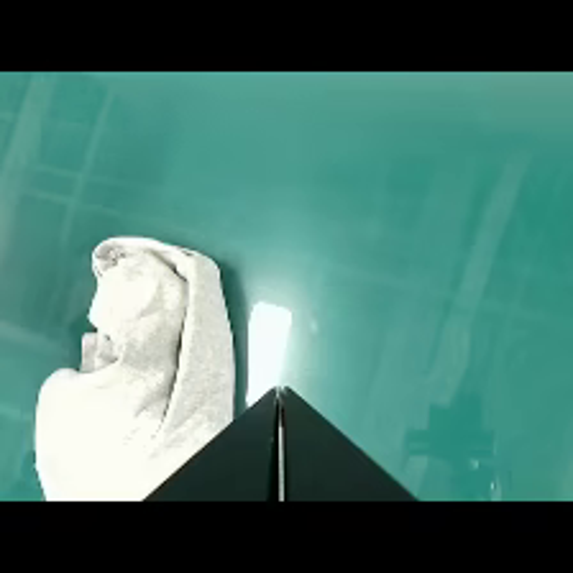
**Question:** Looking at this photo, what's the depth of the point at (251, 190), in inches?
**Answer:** The camera is 21.6 in from the point at (251, 190).

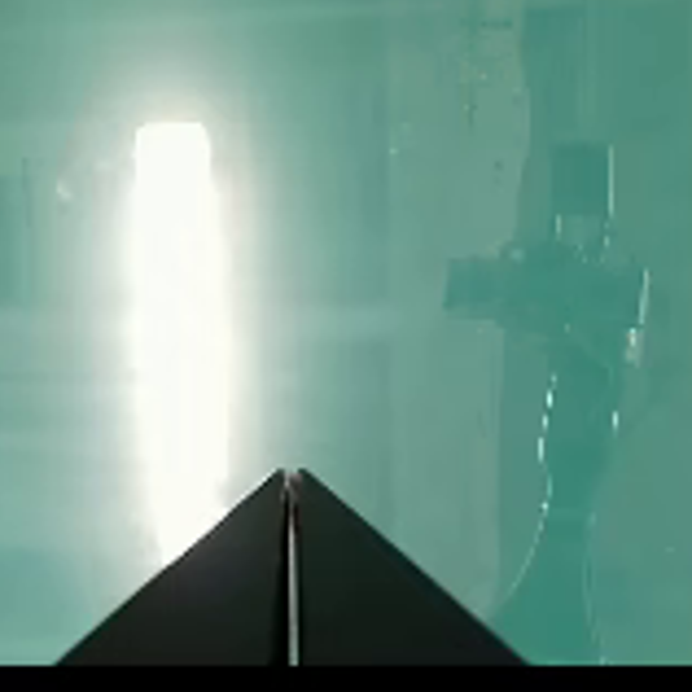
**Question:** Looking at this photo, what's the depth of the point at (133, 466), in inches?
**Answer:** The camera is 16.6 in from the point at (133, 466).

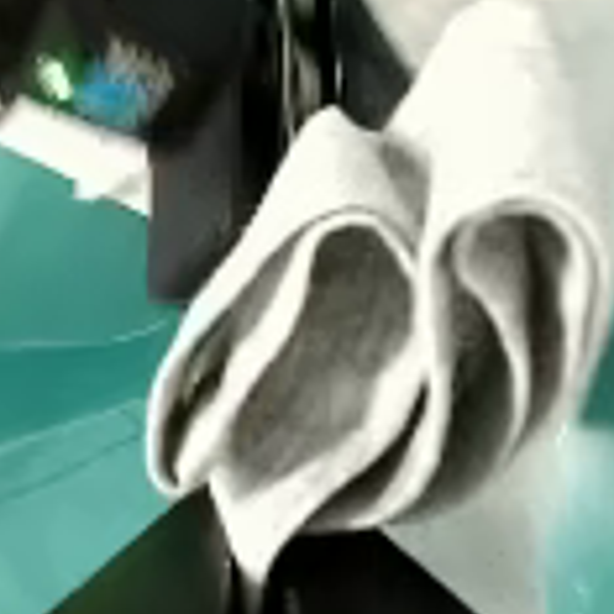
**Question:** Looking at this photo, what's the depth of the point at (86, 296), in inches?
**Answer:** The camera is 21.3 in from the point at (86, 296).

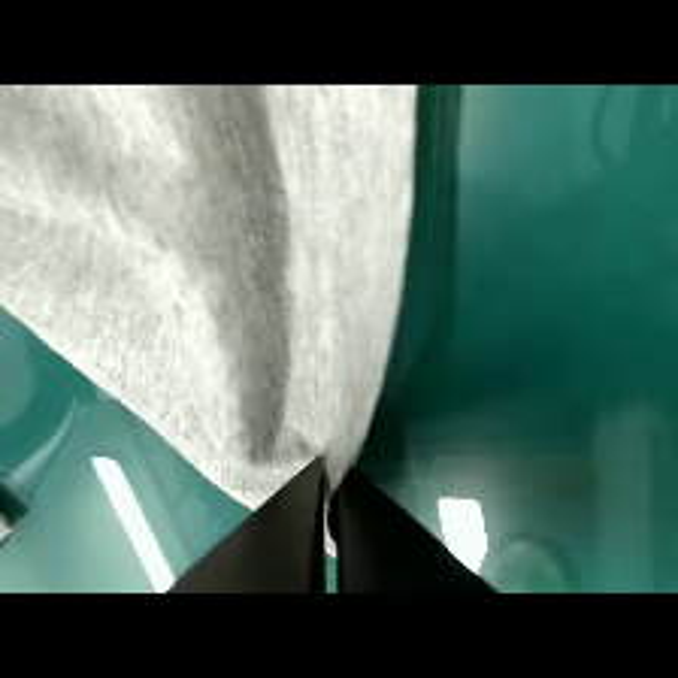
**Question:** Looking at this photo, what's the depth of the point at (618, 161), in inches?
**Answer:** The camera is 4.8 in from the point at (618, 161).

